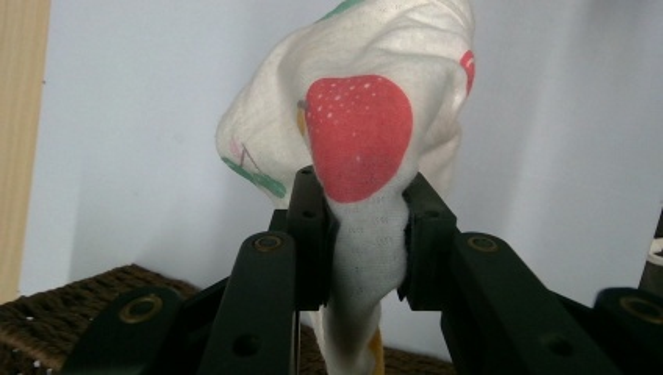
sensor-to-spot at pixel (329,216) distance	8.5 cm
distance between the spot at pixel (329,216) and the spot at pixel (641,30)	26.7 cm
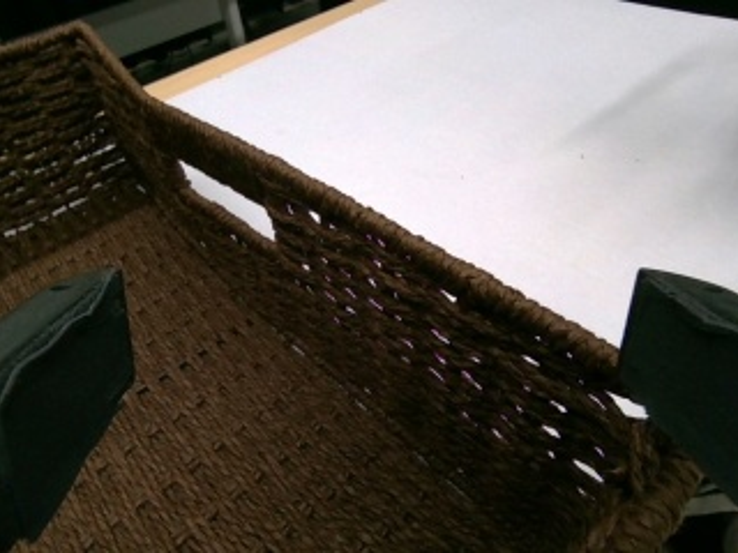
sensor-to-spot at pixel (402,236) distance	14.4 cm
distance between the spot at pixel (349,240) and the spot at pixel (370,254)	0.9 cm
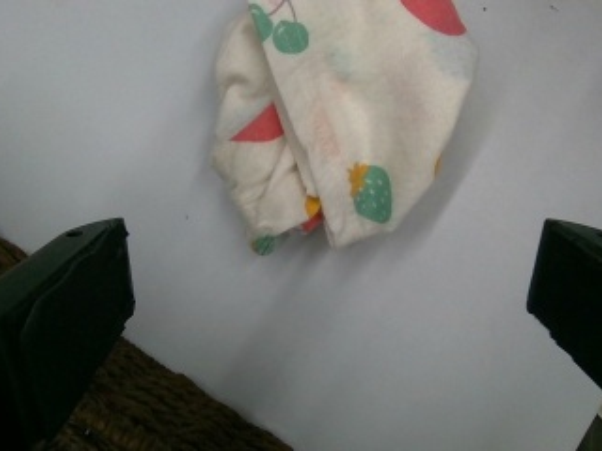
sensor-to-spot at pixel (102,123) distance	21.0 cm
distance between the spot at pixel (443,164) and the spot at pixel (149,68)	16.1 cm
